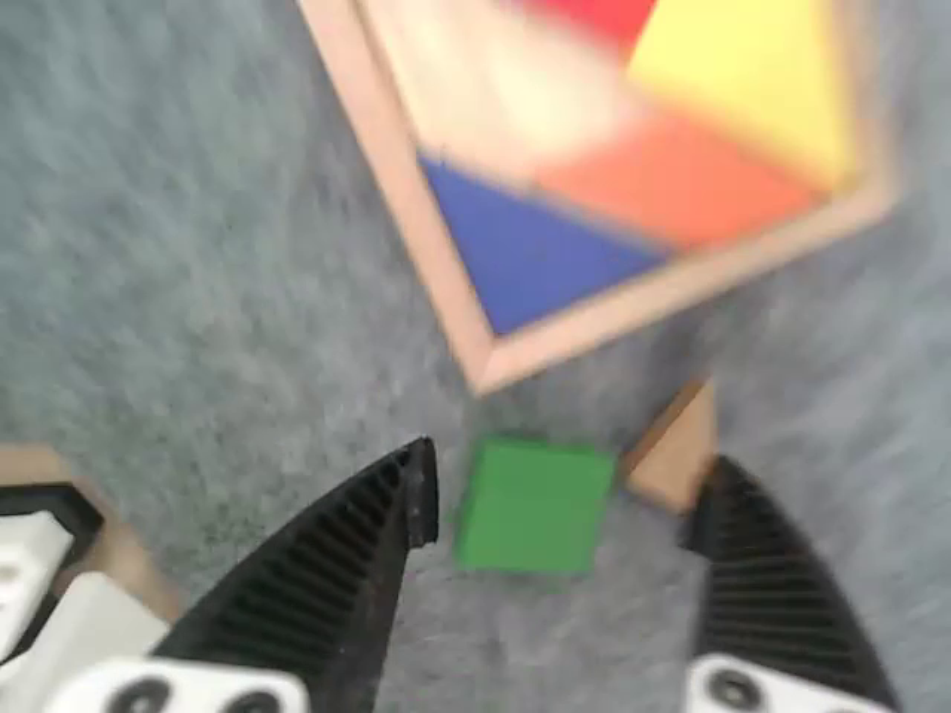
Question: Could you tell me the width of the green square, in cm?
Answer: 3.9

